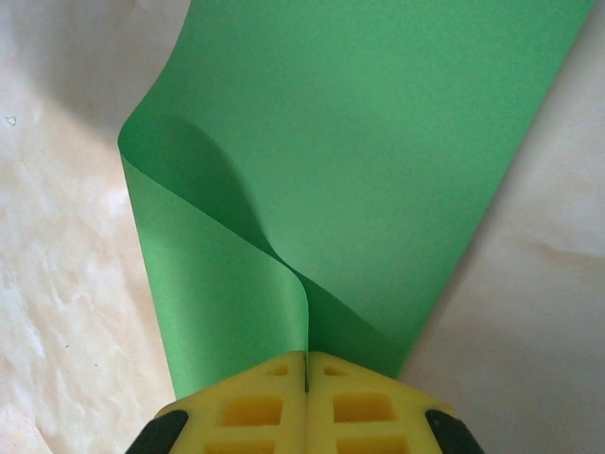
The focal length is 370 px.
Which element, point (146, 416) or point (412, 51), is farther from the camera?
point (146, 416)

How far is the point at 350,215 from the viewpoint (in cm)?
8.9

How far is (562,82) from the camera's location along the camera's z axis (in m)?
0.07

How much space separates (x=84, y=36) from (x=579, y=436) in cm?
18.0

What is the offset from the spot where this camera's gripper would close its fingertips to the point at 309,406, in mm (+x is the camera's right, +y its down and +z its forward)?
(1, -4, -28)

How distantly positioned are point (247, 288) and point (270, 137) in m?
0.04

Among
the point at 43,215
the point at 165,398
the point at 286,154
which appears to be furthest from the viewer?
the point at 43,215

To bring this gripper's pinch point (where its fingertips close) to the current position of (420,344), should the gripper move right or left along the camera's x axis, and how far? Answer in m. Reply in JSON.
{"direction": "right", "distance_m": 0.026}

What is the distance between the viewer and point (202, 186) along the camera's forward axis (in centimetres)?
10.7

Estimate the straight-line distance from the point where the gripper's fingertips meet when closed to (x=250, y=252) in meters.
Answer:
0.03

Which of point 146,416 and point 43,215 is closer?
point 146,416

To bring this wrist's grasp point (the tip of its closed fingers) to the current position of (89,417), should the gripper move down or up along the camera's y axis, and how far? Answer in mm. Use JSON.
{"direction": "down", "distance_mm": 31}

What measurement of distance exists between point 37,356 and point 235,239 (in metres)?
0.11

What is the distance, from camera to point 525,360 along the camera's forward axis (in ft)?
0.24

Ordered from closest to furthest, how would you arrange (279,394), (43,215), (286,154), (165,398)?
(279,394), (286,154), (165,398), (43,215)

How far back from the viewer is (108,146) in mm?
126

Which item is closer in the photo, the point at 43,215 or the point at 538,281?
the point at 538,281

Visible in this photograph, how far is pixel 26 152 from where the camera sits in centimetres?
14.5

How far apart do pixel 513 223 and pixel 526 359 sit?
28 millimetres

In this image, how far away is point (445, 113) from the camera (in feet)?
0.26

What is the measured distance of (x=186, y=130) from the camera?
10.9 centimetres

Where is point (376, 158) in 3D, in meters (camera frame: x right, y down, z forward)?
(0.017, -0.017, 0.086)

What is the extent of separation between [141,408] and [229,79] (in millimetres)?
106

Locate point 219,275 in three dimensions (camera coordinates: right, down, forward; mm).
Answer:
(-23, 12, 103)

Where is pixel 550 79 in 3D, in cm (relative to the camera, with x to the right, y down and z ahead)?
(4.9, -3.0, 7.2)

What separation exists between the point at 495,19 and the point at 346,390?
8.0 centimetres

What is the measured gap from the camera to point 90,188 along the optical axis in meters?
0.13
